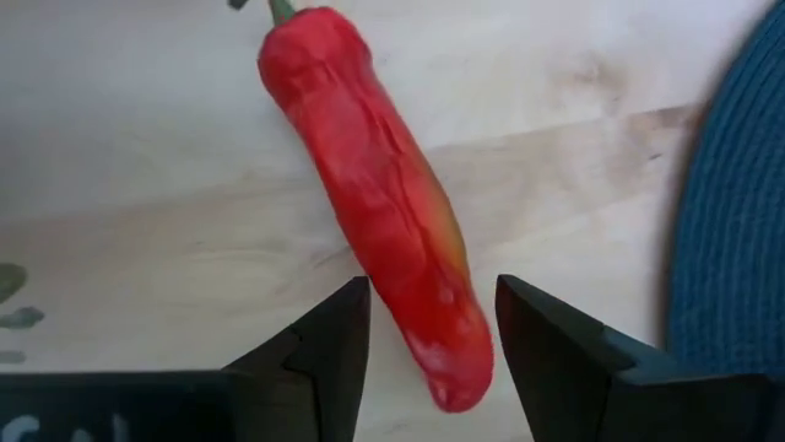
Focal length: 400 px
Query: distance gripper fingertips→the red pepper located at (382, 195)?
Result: approx 31mm
